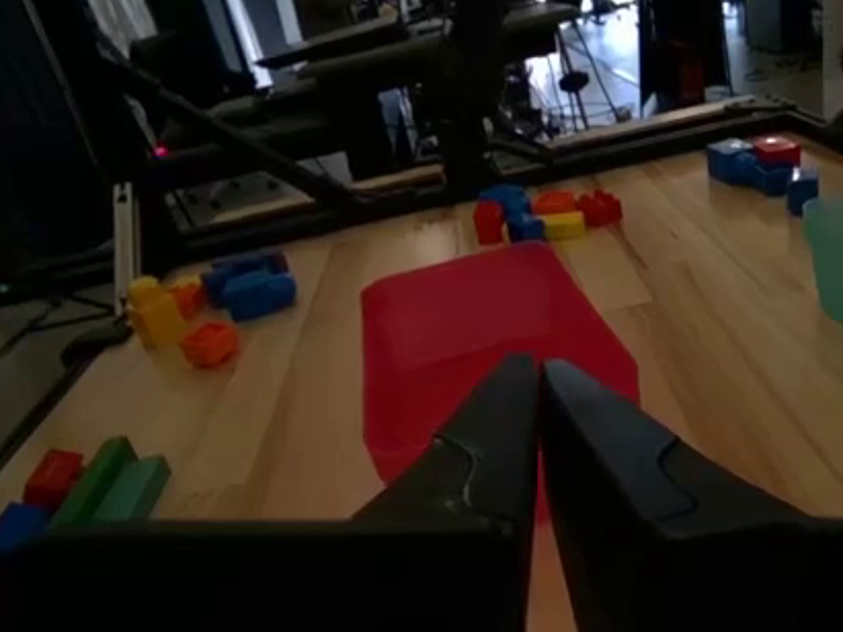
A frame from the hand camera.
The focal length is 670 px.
To reach the red block seen at <54, 477>, the hand has to go left.
The gripper's remaining advance to be level with the red block seen at <54, 477> is 21.8 centimeters.
To be in line with the blue block seen at <23, 520>, the fingertips should slide 25.1 centimeters left.
In the end effector frame, the vertical misalignment between the approach axis and the blue block seen at <23, 520> is 19.1 centimeters down.
